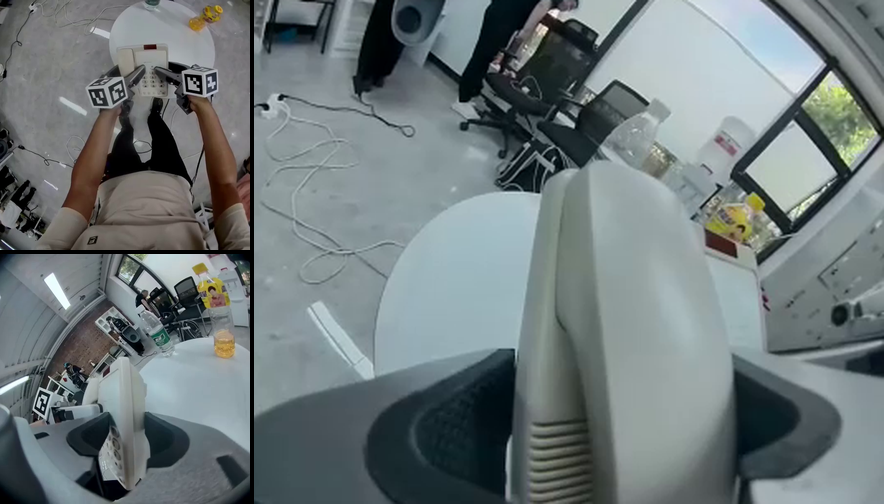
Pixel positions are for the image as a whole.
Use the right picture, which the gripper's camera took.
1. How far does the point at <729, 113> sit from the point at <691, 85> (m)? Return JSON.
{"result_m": 0.44}
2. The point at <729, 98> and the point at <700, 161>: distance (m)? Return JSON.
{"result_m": 0.82}
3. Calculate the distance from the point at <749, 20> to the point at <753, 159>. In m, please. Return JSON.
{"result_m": 1.34}
